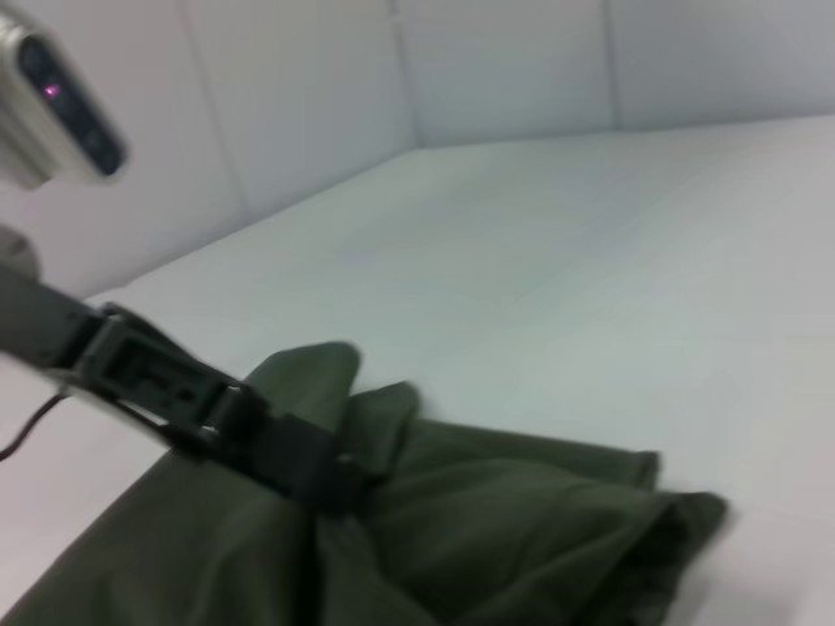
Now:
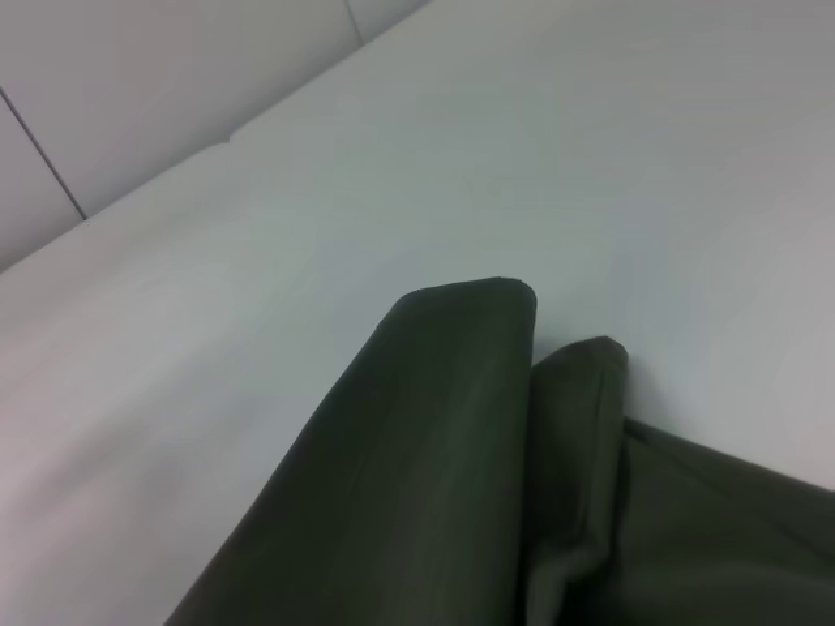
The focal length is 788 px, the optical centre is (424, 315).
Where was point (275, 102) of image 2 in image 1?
[173, 261]
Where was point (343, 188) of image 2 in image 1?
[229, 314]
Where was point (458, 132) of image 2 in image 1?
[324, 279]
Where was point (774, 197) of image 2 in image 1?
[531, 312]
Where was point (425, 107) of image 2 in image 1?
[300, 264]
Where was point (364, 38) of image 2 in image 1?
[253, 219]
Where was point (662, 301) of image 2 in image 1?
[453, 368]
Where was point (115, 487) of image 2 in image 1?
[27, 503]
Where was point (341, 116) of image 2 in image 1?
[230, 270]
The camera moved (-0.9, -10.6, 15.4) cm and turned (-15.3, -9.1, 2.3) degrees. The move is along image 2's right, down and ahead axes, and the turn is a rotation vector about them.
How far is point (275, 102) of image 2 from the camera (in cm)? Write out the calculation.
Match in image 1: (173, 261)
Lens distortion: small
With the camera's turn undone = (173, 261) rotated by (15.3, 9.1, -2.3) degrees = (290, 54)
Shift in y = 54 − 102 = -48 px
Pixels from centre = 54 − 315 = -261 px
Depth = (focal length × move down − pixels from centre × move ahead) ÷ shift = (788 × (-10.6) − (-261) × 15.4) ÷ (-48) = (-8352.8 − (-4019.4)) ÷ (-48) = -4333.4 ÷ (-48) = 90.3 cm
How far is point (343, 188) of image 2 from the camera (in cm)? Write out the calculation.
Match in image 1: (229, 314)
Lens distortion: small
With the camera's turn undone = (229, 314) rotated by (15.3, 9.1, -2.3) degrees = (350, 106)
Shift in y = 106 − 188 = -82 px
Pixels from centre = 106 − 315 = -209 px
Depth = (focal length × move down − pixels from centre × move ahead) ÷ shift = (788 × (-10.6) − (-209) × 15.4) ÷ (-82) = (-8352.8 − (-3218.6)) ÷ (-82) = -5134.2 ÷ (-82) = 62.6 cm
